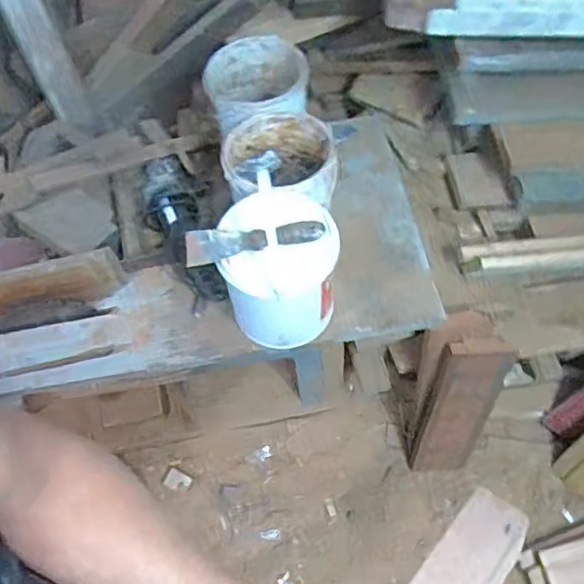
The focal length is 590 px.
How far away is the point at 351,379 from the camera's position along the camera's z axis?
56.05 inches

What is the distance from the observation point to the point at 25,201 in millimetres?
1127

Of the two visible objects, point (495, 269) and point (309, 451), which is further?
point (309, 451)

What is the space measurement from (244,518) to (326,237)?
80.9 cm

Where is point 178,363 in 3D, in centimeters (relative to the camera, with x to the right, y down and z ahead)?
(-20.1, 13.1, 102.0)

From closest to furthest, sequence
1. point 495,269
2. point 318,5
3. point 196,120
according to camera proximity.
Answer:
1. point 495,269
2. point 318,5
3. point 196,120

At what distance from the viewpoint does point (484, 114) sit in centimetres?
124.1

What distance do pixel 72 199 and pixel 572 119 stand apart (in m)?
1.03

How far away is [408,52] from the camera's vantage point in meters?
1.34

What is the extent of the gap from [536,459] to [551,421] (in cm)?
10.0

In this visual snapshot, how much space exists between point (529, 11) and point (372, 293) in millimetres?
540

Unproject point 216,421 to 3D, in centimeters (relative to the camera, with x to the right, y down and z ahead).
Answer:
(-18.8, 32.5, 143.1)

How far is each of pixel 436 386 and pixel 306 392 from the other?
366mm

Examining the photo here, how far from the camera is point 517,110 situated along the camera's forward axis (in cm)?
125.7

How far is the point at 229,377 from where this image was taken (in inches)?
56.46

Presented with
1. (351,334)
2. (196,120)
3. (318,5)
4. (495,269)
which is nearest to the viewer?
(351,334)

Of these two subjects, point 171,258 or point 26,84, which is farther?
point 26,84

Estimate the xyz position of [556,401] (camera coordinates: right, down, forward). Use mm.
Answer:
(626, 267, 1414)

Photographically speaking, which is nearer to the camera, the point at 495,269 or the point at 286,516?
the point at 495,269

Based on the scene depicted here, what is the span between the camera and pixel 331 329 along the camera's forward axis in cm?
104.4

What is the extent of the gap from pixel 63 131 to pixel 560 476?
1.38m

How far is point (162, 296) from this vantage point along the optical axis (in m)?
1.08

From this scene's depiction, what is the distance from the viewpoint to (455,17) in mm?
1079
